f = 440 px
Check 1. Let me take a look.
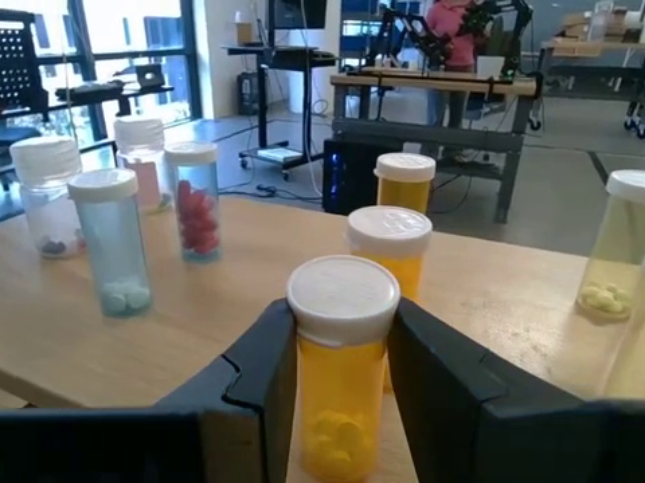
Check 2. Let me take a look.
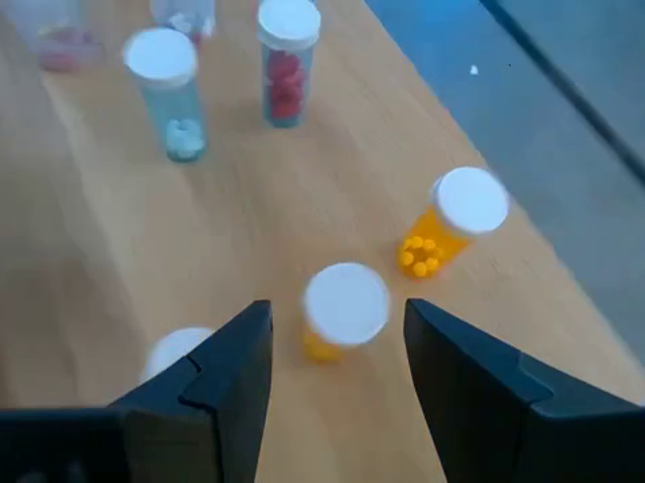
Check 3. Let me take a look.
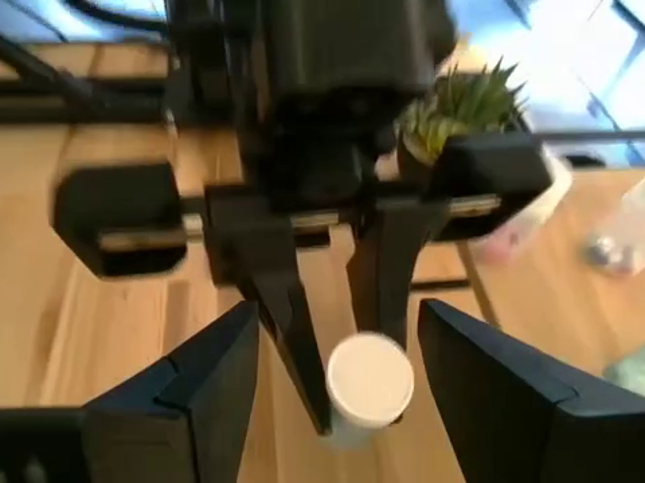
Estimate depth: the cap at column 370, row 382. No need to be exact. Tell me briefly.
Looks like 0.13 m.
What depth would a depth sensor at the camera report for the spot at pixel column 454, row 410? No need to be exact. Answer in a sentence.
It's 0.09 m away.
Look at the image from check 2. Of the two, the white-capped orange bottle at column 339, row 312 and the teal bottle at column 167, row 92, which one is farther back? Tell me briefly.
The teal bottle, I'd say.
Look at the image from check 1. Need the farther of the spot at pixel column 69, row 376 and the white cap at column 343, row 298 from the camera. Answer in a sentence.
The spot at pixel column 69, row 376 sits farther back.
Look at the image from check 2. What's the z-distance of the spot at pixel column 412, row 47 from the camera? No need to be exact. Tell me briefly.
Approximately 1.60 m.
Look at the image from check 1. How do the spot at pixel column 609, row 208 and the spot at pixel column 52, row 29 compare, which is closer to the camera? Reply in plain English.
The spot at pixel column 609, row 208, by the look of it.
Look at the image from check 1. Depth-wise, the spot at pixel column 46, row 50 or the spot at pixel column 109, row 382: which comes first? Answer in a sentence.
Pretty sure it's the spot at pixel column 109, row 382.
